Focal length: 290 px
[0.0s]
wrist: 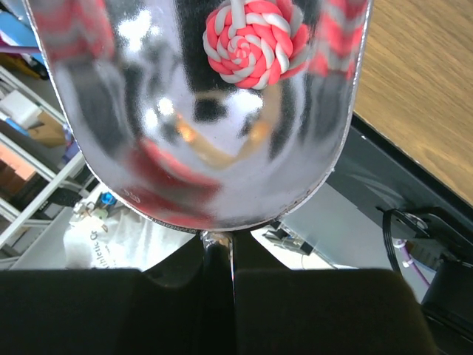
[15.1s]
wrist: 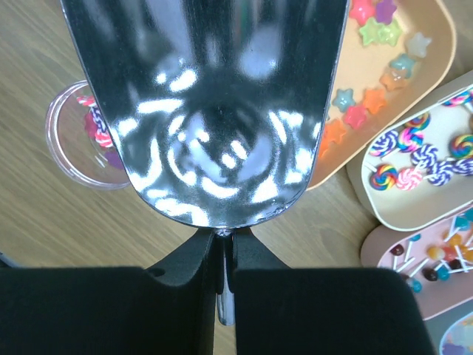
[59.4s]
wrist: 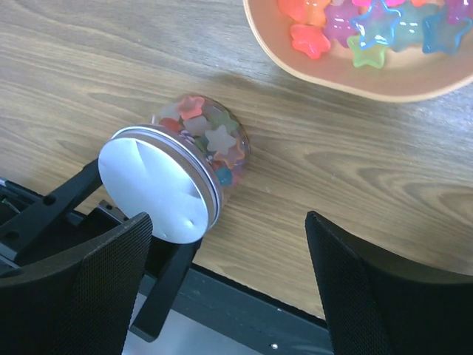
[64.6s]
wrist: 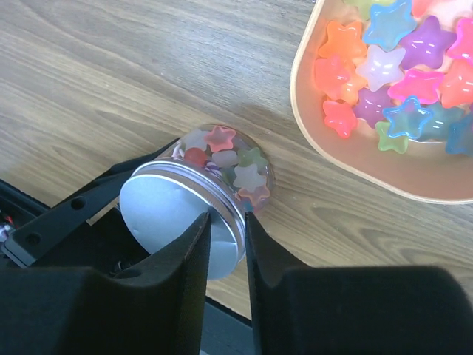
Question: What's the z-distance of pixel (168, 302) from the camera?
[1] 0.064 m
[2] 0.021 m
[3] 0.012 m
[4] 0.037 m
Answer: 1

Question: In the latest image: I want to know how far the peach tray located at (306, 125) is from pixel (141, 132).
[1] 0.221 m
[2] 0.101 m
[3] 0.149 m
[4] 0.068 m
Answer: 3

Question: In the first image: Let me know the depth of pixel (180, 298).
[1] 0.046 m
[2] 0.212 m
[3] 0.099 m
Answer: 1

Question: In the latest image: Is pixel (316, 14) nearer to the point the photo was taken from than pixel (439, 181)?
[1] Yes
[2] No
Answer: 1

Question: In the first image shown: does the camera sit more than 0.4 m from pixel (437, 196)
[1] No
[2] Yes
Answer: 1

